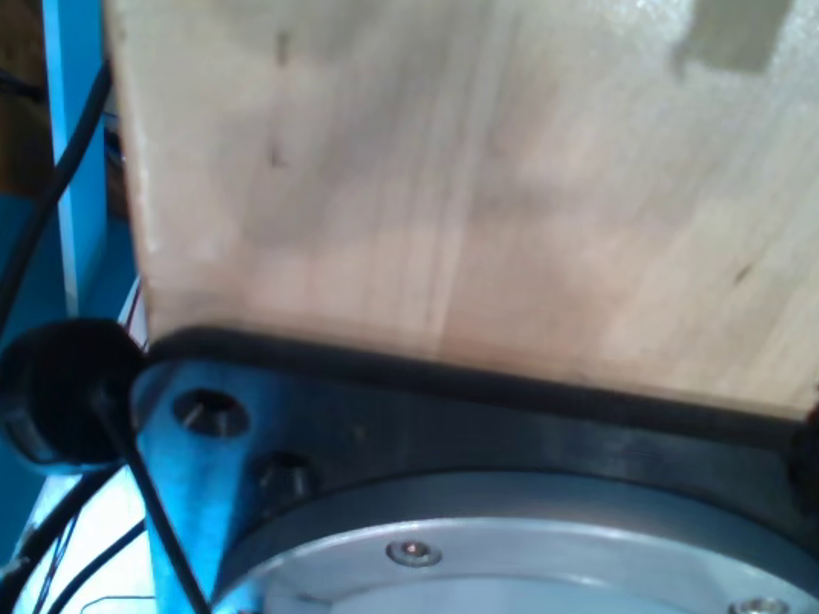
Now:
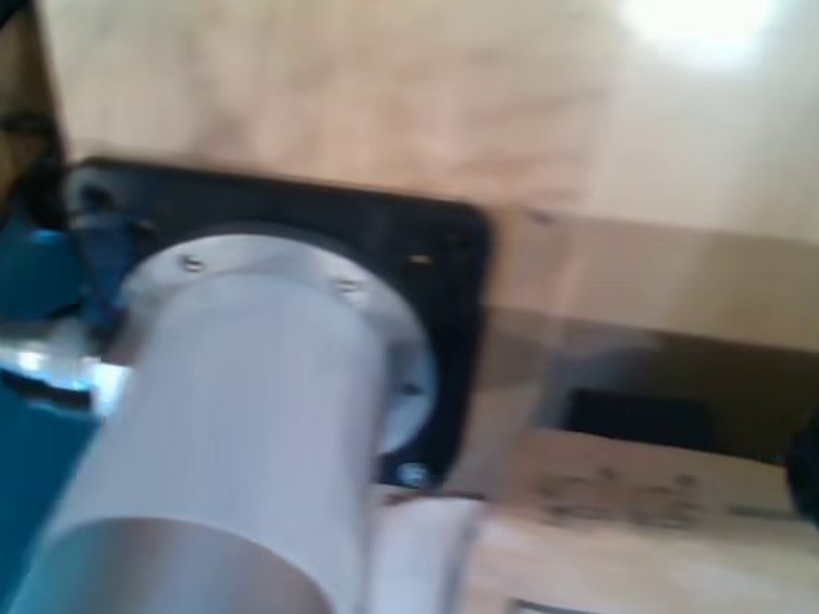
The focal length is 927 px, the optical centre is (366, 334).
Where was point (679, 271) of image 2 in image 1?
out of view
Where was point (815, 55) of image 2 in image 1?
out of view
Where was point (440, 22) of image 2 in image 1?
out of view
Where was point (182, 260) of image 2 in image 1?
[386, 547]
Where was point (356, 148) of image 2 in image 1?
out of view
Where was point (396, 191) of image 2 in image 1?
out of view
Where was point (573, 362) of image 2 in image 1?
out of view
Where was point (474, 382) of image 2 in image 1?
out of view
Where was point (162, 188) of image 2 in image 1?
[356, 402]
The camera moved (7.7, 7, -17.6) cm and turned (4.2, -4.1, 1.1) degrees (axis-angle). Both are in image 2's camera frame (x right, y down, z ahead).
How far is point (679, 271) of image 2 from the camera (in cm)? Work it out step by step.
In image 1: out of view, so can't triangulate
Depth: about 31.2 cm
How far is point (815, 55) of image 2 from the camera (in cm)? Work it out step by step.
In image 1: out of view, so can't triangulate
Depth: about 25.8 cm
